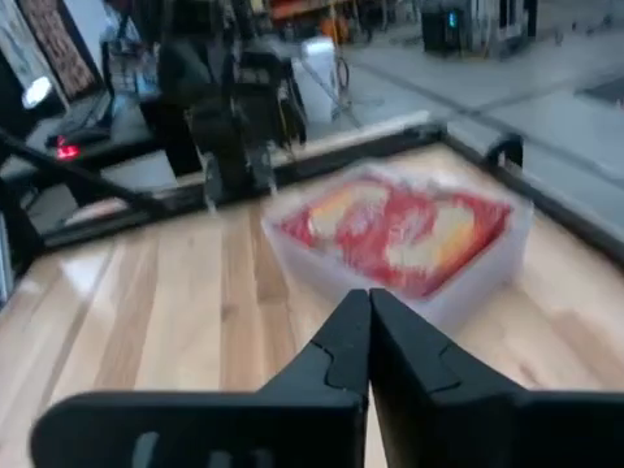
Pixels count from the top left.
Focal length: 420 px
Quick one: depth of pixel x=230, y=368? -> 0.414 meters
Pixel x=468, y=82 to pixel x=259, y=384, how far? -> 4.288 meters
Estimate, in the real 3D scene, the distance from pixel x=536, y=137 to pixel x=399, y=326. -> 3.247 meters
Relative to pixel x=274, y=388, how far back does pixel x=533, y=265 sit? -> 0.389 meters
Please tell me the depth of pixel x=399, y=326 as seen from the camera. -> 0.081 meters
distance camera pixel x=259, y=384 -> 0.389 meters
Along the viewing direction, how far away is pixel x=536, y=137? -> 2.854 meters
